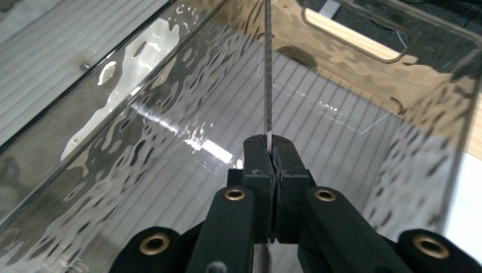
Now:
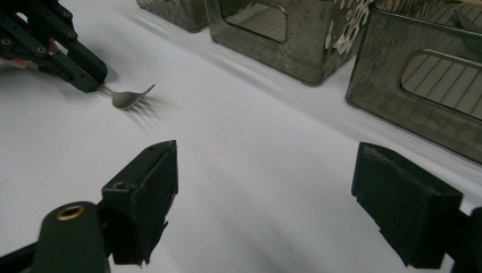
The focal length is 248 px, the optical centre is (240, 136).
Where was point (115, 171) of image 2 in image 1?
out of view
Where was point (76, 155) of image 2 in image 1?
out of view
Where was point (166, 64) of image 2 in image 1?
out of view
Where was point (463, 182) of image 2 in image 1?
out of view
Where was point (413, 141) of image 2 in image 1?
out of view
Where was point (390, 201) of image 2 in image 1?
on the gripper
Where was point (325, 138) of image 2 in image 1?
out of view
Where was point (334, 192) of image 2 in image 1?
out of view
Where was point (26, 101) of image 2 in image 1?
out of view
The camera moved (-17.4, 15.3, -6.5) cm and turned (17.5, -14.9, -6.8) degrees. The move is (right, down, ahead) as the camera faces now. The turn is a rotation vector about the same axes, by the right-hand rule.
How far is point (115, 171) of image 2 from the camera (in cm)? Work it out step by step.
Match in image 1: out of view, so can't triangulate
Depth by eye ≈ 18.3 cm
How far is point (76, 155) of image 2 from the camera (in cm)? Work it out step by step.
Match in image 1: out of view, so can't triangulate
Depth by eye ≈ 19.8 cm
